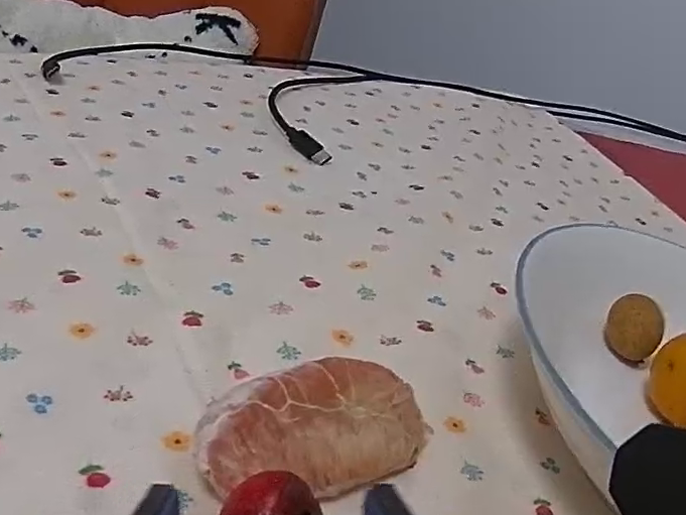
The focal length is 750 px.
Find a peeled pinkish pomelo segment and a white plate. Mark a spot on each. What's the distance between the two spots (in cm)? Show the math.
Peeled pinkish pomelo segment: at (341, 422), depth ~ 20.0 cm
White plate: at (576, 267), depth ~ 28.3 cm
Difference across the image ~ 11.3 cm
Depth difference = 28.3 - 20.0 = 8.3 cm
Straight-line distance = sqrt(difference across the image**2 + depth difference**2) = sqrt(11.3**2 + 8.3**2) = 14.0 cm
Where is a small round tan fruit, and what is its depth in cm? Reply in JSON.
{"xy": [633, 331], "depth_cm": 27.3}
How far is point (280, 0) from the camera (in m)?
0.75
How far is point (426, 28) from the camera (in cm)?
143.5
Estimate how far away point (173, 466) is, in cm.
19.3
